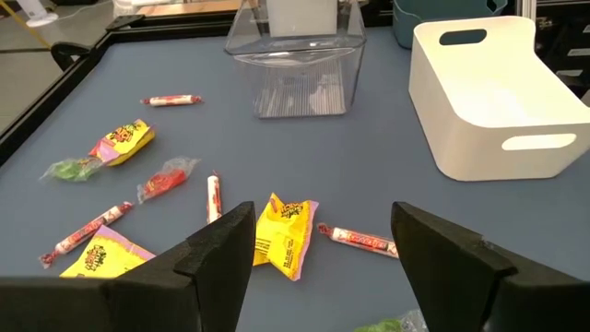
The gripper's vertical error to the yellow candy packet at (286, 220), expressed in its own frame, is 3.2 inches down.
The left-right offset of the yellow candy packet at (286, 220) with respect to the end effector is 0.8 inches to the left.
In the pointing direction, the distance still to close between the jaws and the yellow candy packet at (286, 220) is 5.6 inches.
